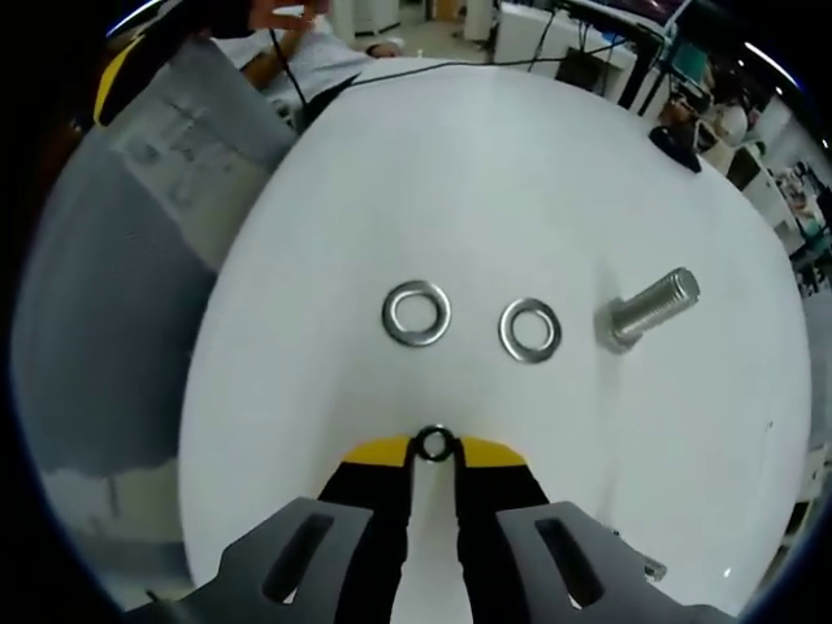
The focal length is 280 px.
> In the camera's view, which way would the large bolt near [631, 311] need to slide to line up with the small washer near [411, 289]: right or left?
left
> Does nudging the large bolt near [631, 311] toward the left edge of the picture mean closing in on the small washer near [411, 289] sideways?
yes
